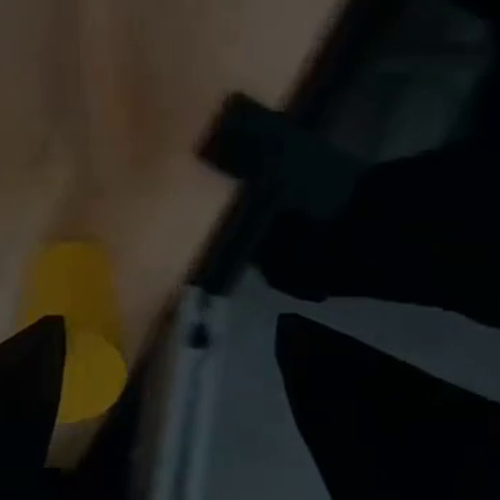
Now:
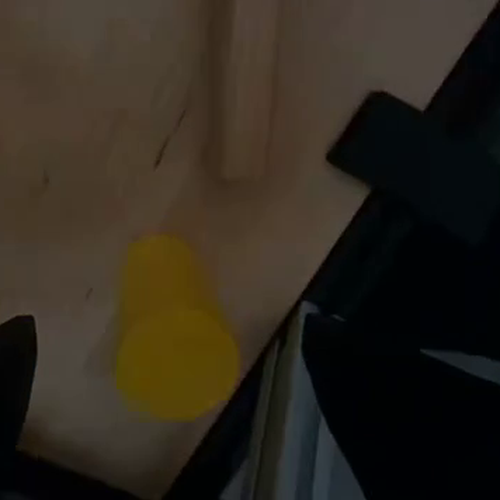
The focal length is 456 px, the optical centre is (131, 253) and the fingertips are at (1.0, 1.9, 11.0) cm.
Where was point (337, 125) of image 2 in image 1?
[203, 120]
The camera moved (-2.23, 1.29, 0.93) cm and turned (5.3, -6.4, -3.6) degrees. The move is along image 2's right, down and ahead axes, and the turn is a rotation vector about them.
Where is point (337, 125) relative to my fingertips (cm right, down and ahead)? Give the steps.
Match in image 1: (203, 120)
Lens distortion: small
Without the rotation = (203, 120) rotated by (-5.3, 6.4, 3.6) degrees = (261, 168)
Shift in x = 261 − 337 = -76 px
Pixels from centre = 261 − 131 = 130 px
Depth = (focal length × move right − pixels from centre × move ahead) / shift = (456 × (-2.23) − 130 × 0.93) / (-76) = (-1016.88 − 120.9) / (-76) = -1137.78 / (-76) = 15.0 cm
Right of the camera = (x − centre x) × depth / focal length = (337 − 131) × 15.0 / 456 = 6.8 cm
Down from the camera = (y − centre y) × depth / focal length = (125 − 253) × 15.0 / 456 = -4.2 cm
Offset = (right, down, depth) − fingertips = (6.8, -4.2, 15.0) − (1.0, 1.9, 11.0) = (5.8, -6.1, 4.0) cm
Between the fingers? no
